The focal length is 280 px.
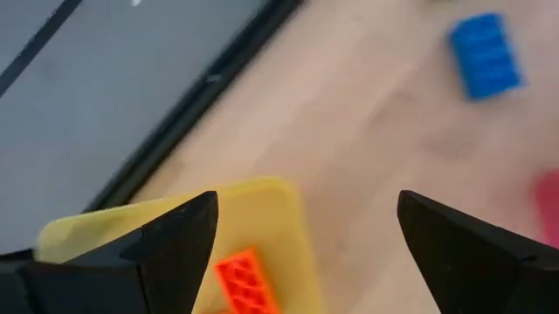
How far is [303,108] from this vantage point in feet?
0.807

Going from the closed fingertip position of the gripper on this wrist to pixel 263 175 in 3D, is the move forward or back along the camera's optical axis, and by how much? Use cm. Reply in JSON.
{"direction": "forward", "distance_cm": 13.6}

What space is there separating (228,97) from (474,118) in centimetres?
20.9

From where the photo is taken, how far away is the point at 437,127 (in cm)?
23.3

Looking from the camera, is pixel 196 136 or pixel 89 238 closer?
pixel 89 238

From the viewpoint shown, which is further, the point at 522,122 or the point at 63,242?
the point at 522,122

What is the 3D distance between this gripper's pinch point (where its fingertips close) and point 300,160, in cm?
13.5

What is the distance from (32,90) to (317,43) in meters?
0.510

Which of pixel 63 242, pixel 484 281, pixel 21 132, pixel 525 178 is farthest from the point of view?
pixel 21 132

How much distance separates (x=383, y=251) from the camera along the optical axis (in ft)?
0.755

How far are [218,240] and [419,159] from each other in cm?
18.3

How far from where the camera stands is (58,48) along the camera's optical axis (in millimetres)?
472

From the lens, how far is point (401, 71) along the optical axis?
0.785 ft

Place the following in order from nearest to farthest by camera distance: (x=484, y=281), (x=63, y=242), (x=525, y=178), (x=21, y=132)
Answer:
(x=484, y=281) → (x=63, y=242) → (x=525, y=178) → (x=21, y=132)

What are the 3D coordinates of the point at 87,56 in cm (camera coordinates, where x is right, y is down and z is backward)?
(-31.7, -16.9, -45.8)

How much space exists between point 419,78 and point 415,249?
0.187 m

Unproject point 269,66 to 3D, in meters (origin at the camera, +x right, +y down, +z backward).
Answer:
(-0.011, -0.083, -0.252)

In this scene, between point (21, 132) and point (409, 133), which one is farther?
point (21, 132)

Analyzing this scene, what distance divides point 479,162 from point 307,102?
0.148 metres

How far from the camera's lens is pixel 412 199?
0.319 feet

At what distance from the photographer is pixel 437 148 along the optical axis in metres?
0.232

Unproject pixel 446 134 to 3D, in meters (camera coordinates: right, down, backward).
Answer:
(0.136, -0.021, -0.232)

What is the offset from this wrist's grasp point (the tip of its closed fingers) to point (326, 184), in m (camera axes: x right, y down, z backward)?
(0.027, 0.002, -0.130)

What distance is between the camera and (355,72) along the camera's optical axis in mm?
243

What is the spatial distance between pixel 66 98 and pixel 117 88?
103 millimetres

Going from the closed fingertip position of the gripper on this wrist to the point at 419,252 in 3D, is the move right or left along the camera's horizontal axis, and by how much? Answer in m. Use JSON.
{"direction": "right", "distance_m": 0.036}

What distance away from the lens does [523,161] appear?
224 millimetres
